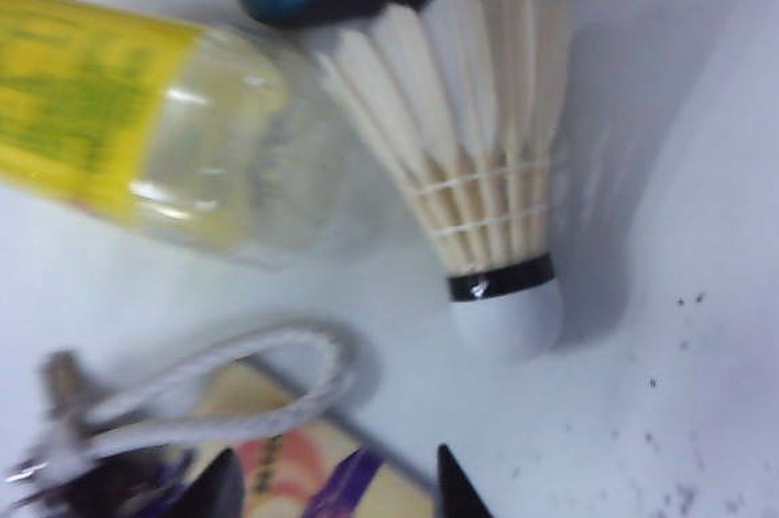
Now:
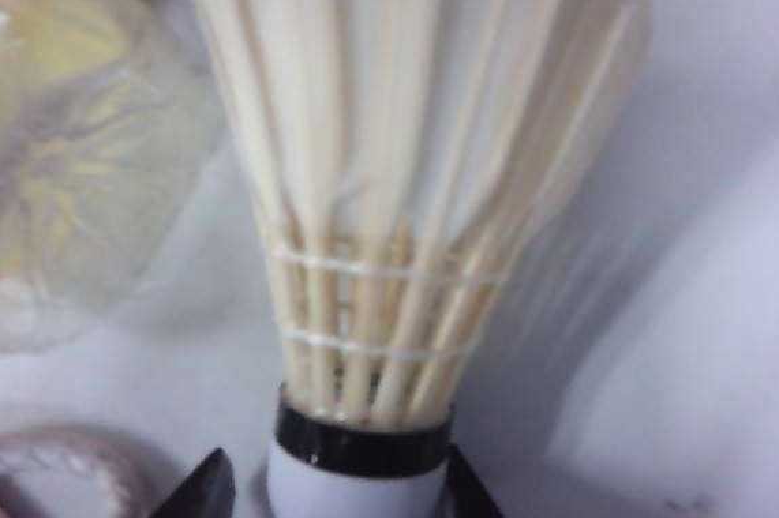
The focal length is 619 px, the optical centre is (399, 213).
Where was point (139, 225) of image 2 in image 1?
[315, 195]
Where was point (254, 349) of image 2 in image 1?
[397, 258]
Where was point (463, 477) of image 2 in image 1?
on the gripper
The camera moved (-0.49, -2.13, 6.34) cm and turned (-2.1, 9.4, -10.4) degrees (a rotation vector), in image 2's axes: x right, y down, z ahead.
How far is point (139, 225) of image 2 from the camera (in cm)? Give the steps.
Same point in image 1: (315, 195)
Lens distortion: small
Corrected for the turn = (315, 195) rotated by (2.1, -9.4, 10.4) degrees = (215, 146)
Disparity in y = 146 - 225 = -79 px
Pixels from centre = 146 - 213 = -67 px
Depth = (focal length * move down - pixels from centre * move ahead) / disparity = (619 * (-2.13) - (-67) * 6.34) / (-79) = (-1318.47 - (-424.78)) / (-79) = -893.69 / (-79) = 11.3 cm
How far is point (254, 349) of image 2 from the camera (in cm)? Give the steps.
Same point in image 1: (397, 258)
Lens distortion: small
Corrected for the turn = (397, 258) rotated by (2.1, -9.4, 10.4) degrees = (289, 225)
Disparity in y = 225 - 349 = -124 px
Pixels from centre = 225 - 213 = 12 px
Depth = (focal length * move down - pixels from centre * move ahead) / disparity = (619 * (-2.13) - 12 * 6.34) / (-124) = (-1318.47 - 76.08) / (-124) = -1394.55 / (-124) = 11.2 cm
